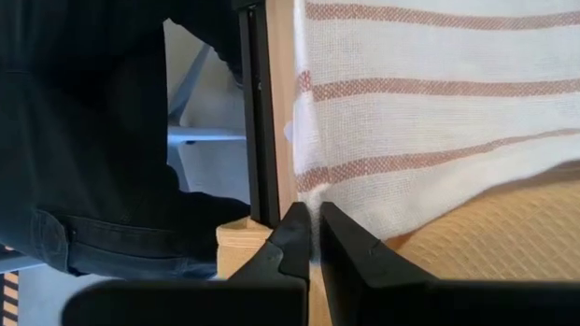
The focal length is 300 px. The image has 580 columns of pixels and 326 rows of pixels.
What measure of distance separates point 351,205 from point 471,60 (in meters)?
0.099

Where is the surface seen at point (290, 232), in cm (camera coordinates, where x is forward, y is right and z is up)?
(7.6, 0.0, -1.7)

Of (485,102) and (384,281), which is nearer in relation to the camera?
(384,281)

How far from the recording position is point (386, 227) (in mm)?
139

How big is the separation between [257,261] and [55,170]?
36.3cm

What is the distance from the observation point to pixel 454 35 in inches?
6.06

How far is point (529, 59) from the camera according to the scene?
155 mm

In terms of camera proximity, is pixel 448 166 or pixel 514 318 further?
pixel 448 166

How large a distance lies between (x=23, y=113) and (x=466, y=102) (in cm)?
44.0

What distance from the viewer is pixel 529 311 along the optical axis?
35 mm

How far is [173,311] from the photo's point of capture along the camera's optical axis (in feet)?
0.114

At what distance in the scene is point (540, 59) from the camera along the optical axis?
0.508 feet

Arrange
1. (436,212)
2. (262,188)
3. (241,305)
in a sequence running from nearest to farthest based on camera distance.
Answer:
(241,305) < (436,212) < (262,188)

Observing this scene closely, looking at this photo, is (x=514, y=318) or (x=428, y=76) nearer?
(x=514, y=318)

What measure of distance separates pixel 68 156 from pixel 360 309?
36.9cm

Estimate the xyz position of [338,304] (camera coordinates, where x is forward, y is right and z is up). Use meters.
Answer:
(0.081, 0.013, -0.038)

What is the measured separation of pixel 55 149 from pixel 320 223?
0.357m

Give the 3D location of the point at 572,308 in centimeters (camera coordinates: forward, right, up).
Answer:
(3.5, 3.3, -1.7)

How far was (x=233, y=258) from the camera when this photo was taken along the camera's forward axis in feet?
0.614

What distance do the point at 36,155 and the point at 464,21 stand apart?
0.417 meters

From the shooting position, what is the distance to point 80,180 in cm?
31.9

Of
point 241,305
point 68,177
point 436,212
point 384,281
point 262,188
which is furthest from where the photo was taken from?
point 68,177

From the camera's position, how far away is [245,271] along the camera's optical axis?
0.059 m
